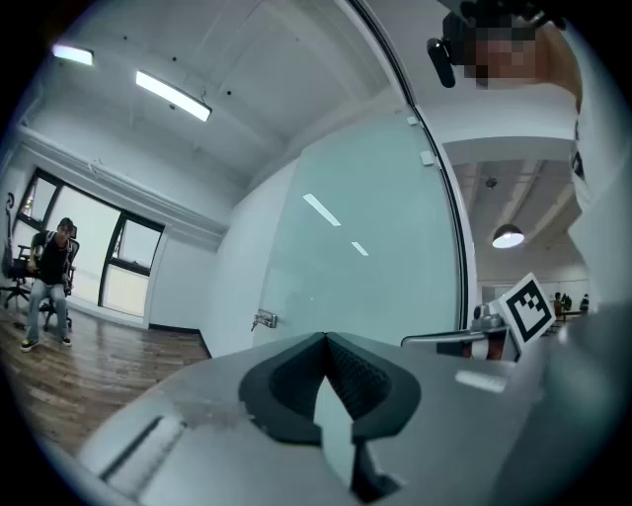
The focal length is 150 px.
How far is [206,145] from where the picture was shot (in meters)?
1.964

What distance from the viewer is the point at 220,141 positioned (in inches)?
76.02

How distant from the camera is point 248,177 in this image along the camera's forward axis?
2.811m

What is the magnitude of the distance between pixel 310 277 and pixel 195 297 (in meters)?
2.777

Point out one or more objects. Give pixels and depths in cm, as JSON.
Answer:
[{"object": "door", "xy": [365, 258], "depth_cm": 51.6}]

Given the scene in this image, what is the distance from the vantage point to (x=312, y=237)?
714 mm

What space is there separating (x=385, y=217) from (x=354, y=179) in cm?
28.6

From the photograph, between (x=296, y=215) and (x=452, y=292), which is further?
(x=296, y=215)

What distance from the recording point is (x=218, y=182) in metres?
2.441

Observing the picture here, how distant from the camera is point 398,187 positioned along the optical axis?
50.9 centimetres

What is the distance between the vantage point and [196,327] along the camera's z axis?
211.9 cm

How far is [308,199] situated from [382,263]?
1.885 ft

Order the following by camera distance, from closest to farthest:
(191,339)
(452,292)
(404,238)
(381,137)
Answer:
(452,292), (404,238), (381,137), (191,339)

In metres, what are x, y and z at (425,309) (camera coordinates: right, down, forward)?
(0.292, 0.152, 0.352)

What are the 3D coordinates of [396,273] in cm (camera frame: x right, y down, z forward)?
(23.9, 5.7, 43.6)

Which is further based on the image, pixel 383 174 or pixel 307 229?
pixel 307 229

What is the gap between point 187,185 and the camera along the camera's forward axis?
1.989 meters

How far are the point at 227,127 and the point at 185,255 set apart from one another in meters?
2.248
